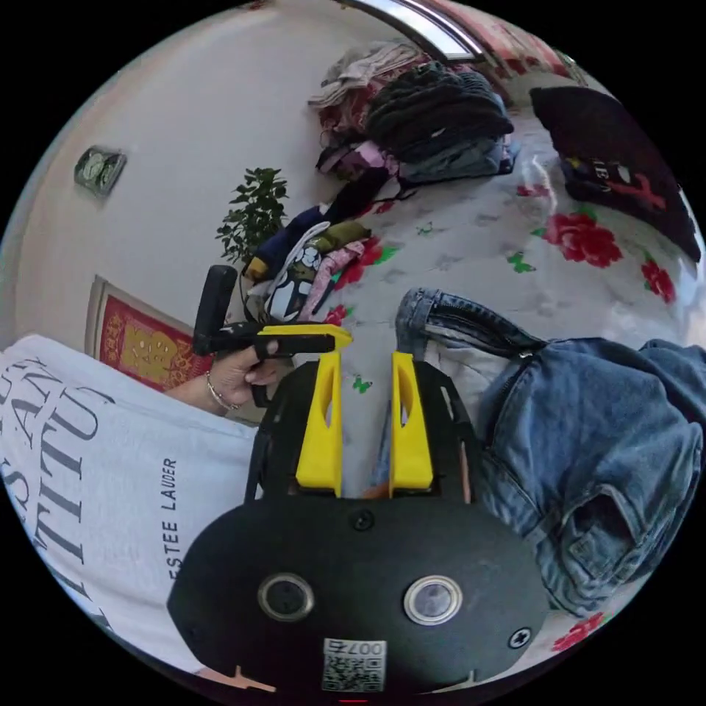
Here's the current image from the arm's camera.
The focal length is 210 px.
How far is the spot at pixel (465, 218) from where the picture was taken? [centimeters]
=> ~45.7 cm.
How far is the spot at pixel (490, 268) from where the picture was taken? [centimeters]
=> ~35.8 cm.
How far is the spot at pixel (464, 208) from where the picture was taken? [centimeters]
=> ~47.4 cm.
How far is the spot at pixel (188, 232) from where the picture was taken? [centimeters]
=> ~109.1 cm.
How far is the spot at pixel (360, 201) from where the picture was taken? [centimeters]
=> ~95.2 cm.
